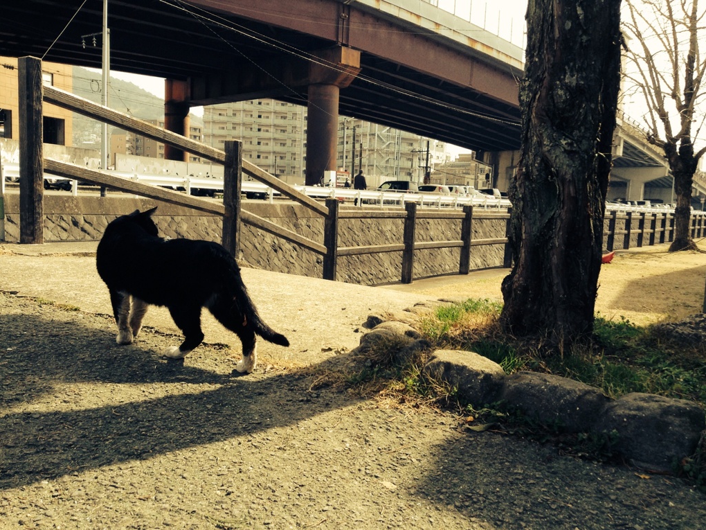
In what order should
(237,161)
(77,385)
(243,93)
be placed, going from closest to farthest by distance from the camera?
(77,385) < (237,161) < (243,93)

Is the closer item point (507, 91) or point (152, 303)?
point (152, 303)

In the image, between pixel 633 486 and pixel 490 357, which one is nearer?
pixel 633 486

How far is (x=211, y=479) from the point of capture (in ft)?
8.17

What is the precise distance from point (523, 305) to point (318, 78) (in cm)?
2671

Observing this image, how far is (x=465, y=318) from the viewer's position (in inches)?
196

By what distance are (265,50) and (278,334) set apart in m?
28.7

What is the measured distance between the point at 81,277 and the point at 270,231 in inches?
114

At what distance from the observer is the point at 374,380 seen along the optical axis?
3791 mm

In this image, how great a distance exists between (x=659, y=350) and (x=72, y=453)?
4130 mm

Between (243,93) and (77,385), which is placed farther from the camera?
(243,93)

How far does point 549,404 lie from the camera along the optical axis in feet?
10.5

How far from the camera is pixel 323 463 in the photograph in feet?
8.89

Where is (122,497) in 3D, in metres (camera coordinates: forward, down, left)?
(2.30, 0.96, 0.95)

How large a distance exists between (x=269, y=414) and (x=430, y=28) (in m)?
30.3

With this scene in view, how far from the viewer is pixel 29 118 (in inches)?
217

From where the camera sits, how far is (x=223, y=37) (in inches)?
1087

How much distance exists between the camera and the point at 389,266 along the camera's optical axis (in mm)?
13906

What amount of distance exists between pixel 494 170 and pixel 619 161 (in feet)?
71.1

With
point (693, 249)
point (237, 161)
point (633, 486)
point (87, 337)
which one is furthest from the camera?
point (693, 249)

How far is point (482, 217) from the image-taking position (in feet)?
54.0

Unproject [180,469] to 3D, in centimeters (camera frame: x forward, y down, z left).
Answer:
(254, 93, 79)

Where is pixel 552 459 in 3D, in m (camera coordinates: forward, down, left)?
(2.88, 1.00, -1.03)
